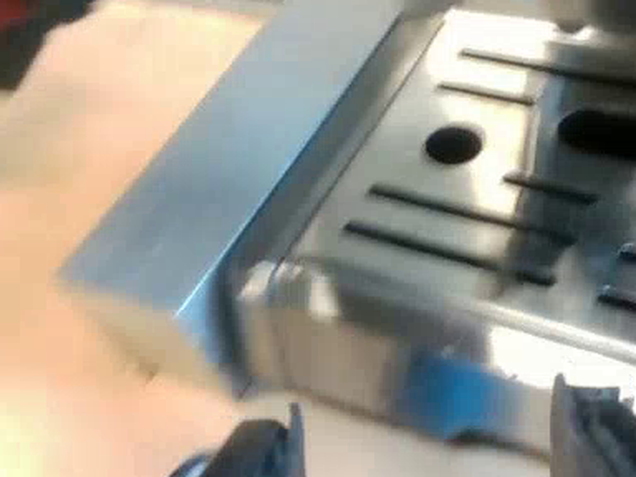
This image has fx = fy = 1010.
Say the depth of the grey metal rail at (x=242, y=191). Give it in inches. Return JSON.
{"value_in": 13.0}

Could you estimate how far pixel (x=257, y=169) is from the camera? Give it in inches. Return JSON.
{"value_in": 13.2}

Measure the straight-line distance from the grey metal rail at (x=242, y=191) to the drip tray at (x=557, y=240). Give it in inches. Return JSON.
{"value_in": 4.2}

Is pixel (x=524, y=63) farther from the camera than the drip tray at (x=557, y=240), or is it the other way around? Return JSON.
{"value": "pixel (x=524, y=63)"}

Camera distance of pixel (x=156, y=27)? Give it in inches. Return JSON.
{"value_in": 19.7}

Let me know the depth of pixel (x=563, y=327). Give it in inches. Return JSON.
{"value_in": 10.0}

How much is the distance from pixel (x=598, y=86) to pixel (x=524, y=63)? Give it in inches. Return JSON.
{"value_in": 1.1}

